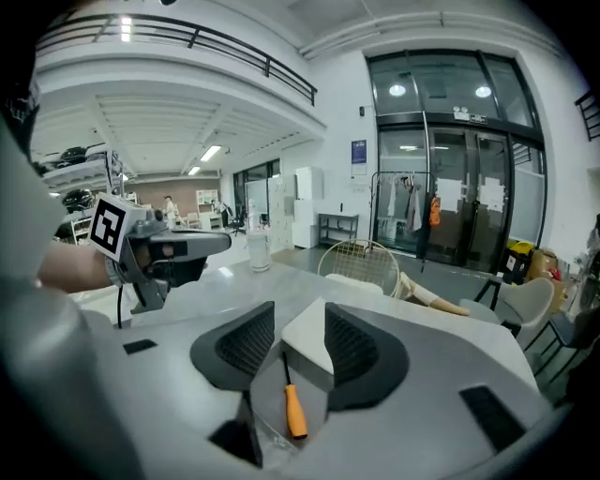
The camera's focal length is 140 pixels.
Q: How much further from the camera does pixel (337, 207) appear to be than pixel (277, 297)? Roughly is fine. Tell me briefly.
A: Pixel (337, 207) is farther by 8ft.
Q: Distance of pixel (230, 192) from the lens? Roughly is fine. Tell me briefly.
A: Looks like 18ft.
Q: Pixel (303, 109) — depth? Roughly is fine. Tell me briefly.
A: 6ft, roughly.
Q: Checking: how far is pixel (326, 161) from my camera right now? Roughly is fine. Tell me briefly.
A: Around 9ft.
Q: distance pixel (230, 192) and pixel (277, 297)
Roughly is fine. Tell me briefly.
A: Best guess: 20ft.
